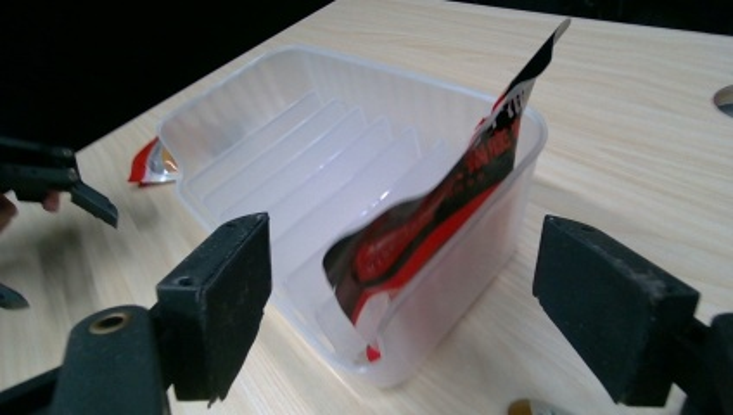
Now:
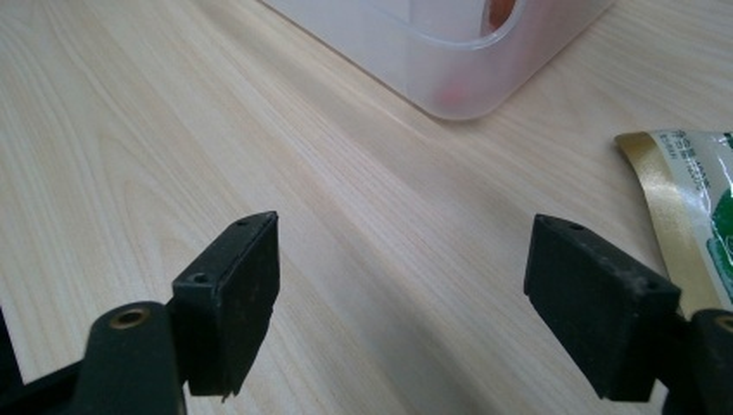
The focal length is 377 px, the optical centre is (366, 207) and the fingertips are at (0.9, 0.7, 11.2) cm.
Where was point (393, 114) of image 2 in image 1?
[340, 377]
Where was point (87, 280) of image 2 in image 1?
out of view
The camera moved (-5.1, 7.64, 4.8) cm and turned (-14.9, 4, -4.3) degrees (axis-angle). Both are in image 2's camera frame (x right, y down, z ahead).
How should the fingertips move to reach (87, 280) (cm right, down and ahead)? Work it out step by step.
Same point in image 1: out of view, so can't triangulate
Depth ≈ 16.0 cm
Right of the camera ≈ -12.0 cm
Down from the camera ≈ 3.2 cm
Offset = (right, down, depth) - fingertips = (-12.0, 3.2, 16.0) - (0.9, 0.7, 11.2) = (-12.9, 2.5, 4.8) cm
Would the fingertips close on that exact spot? no
